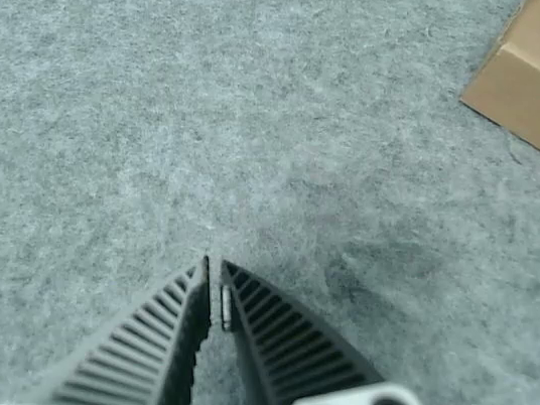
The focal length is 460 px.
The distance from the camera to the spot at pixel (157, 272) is 17 cm.
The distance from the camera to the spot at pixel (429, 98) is 23 cm.
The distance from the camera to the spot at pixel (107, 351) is 9 cm.
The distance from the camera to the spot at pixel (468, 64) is 24 cm.
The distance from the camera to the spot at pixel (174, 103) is 20 cm.
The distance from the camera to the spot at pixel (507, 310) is 19 cm.
